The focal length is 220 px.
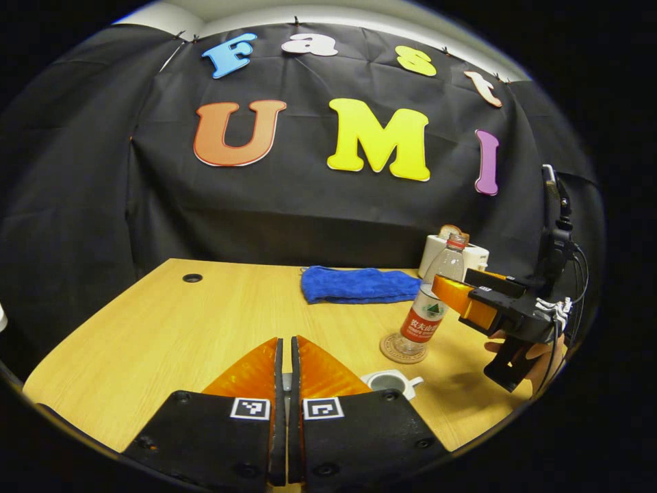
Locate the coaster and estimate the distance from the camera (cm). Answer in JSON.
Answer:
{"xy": [397, 349], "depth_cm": 31.6}

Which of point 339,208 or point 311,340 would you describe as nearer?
point 311,340

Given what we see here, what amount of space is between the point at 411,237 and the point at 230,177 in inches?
24.11

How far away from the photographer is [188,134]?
0.526 m

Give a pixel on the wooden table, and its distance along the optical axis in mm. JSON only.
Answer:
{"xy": [182, 335], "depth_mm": 255}

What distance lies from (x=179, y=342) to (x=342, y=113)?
2.540 feet

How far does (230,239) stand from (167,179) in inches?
12.61

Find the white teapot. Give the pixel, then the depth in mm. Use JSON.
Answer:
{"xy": [391, 381], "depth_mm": 188}

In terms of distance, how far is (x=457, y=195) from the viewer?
2.155ft

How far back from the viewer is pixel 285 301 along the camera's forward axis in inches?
17.61

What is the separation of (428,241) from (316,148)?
47.5 centimetres

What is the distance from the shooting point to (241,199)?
0.597 meters

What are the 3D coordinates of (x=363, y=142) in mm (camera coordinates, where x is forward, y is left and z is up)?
(606, -120, 361)

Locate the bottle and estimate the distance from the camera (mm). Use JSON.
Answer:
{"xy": [427, 307], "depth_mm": 272}

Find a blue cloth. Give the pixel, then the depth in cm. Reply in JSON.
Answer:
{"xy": [356, 284], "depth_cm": 51.7}

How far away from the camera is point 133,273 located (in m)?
0.541

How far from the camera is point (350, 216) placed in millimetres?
649

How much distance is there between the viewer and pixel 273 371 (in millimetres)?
94

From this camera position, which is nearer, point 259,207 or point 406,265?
point 259,207

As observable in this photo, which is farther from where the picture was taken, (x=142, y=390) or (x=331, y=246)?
(x=331, y=246)

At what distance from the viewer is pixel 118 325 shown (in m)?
0.208

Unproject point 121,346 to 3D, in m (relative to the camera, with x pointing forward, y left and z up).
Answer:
(0.173, 0.286, -0.166)
